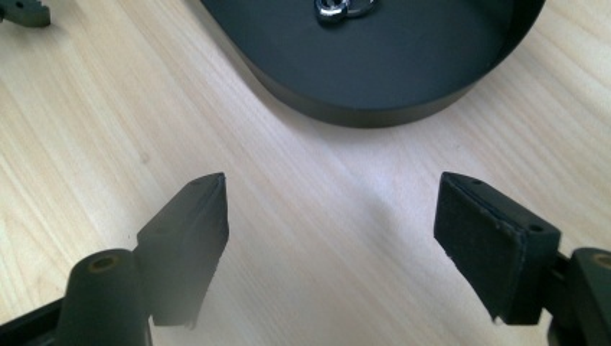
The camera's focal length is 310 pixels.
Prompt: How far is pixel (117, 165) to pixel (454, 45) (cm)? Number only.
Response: 18.9

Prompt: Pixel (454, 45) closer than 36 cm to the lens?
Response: yes

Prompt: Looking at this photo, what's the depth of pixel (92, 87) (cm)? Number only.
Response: 17.8

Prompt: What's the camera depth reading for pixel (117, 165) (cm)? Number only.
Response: 16.8

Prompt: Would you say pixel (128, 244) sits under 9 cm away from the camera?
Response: no

